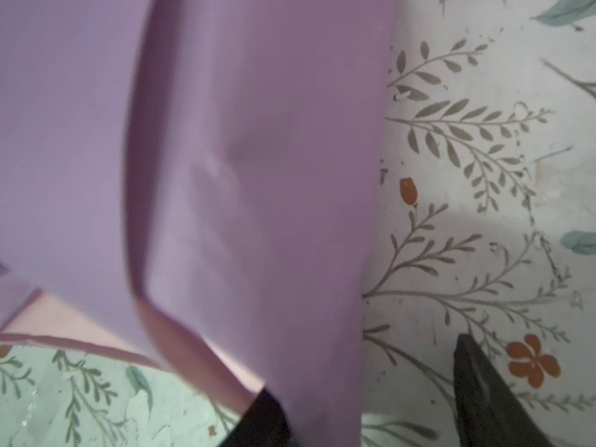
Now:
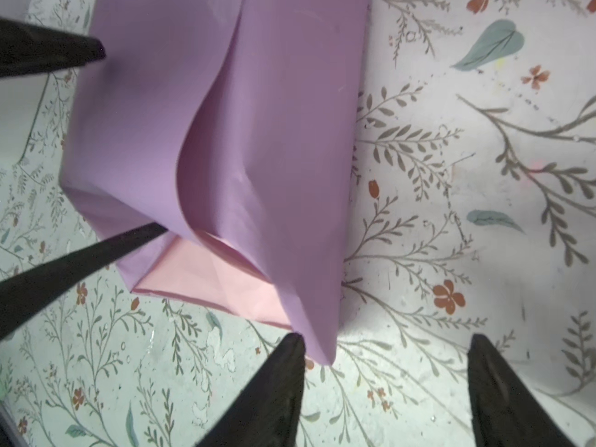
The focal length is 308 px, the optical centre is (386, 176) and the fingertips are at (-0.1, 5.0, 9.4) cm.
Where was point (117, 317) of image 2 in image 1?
out of view
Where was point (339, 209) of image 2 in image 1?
[364, 234]
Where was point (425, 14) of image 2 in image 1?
out of view
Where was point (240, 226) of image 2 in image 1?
[200, 270]
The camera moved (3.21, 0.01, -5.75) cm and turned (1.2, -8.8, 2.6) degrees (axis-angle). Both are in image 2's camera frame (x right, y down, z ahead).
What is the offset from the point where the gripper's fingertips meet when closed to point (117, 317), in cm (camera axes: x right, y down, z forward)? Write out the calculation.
In image 1: out of view, so can't triangulate
Estimated depth ≈ 24.5 cm
Right of the camera ≈ -21.5 cm
Down from the camera ≈ 10.6 cm
From the fingertips = (right, down, depth) − fingertips = (-21.5, 10.6, 24.5) − (-0.1, 5.0, 9.4) = (-21.4, 5.6, 15.1) cm
If I closed now, would that point be between the fingertips? no
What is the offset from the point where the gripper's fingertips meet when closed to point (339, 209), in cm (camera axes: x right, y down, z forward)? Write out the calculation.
In image 1: (364, 234)
Lens distortion: small
With the camera's turn undone = (364, 234) rotated by (-1.2, 8.8, -2.6) degrees = (414, 241)
Parallax in x = 414 − 339 = 75 px
Pixels from centre = 414 − 386 = 28 px
Depth = (focal length × move right − pixels from centre × move ahead) / parallax = (308 × 3.21 − 28 × (-5.75)) / 75 = (988.68 − (-161)) / 75 = 1149.68 / 75 = 15.3 cm
Right of the camera = (x − centre x) × depth / focal length = (339 − 386) × 15.3 / 308 = -2.3 cm
Down from the camera = (y − centre y) × depth / focal length = (209 − 176) × 15.3 / 308 = 1.6 cm
From the fingertips = (right, down, depth) − fingertips = (-2.3, 1.6, 15.3) − (-0.1, 5.0, 9.4) = (-2.2, -3.4, 5.9) cm
If I closed now, would that point be between the fingertips? no
